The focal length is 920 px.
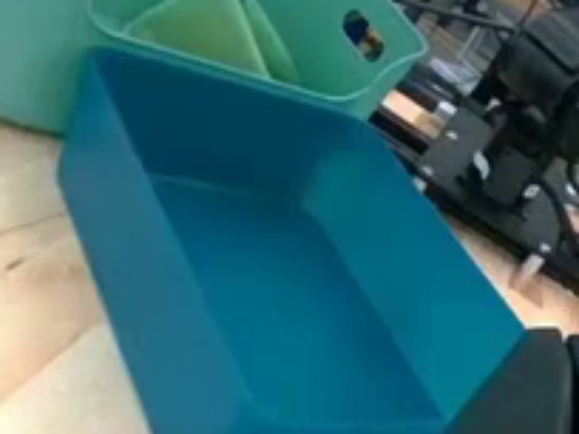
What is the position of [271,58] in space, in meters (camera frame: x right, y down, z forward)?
(-0.010, -0.108, 0.643)

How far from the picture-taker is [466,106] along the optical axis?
73.5 cm

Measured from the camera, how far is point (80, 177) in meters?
0.471

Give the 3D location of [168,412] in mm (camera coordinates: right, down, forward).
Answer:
(-44, 76, 373)

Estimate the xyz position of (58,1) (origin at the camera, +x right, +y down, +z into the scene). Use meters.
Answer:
(-0.106, -0.103, 0.470)

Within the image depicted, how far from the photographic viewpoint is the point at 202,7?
2.000 feet

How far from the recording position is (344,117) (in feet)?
1.869

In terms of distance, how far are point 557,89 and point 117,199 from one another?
13.82 inches

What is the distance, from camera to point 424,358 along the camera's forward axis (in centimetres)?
50.0

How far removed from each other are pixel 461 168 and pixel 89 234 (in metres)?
0.338

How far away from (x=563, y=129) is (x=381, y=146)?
0.578ft

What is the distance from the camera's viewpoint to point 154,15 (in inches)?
24.91

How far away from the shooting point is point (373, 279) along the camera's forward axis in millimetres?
543

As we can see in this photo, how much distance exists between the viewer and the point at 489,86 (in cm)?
71.6

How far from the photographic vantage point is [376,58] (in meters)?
0.640
